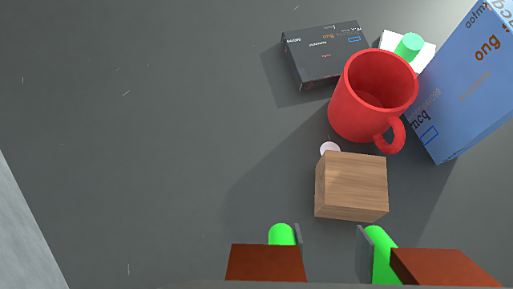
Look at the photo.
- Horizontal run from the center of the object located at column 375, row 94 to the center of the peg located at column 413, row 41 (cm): 10.0
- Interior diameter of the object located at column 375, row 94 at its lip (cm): 6.5
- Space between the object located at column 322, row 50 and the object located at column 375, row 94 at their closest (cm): 0.9
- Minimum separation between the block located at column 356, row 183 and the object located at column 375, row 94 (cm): 1.2
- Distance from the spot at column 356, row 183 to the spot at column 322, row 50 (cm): 16.8
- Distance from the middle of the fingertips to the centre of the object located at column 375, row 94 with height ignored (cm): 21.1
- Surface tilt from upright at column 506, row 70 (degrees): 0
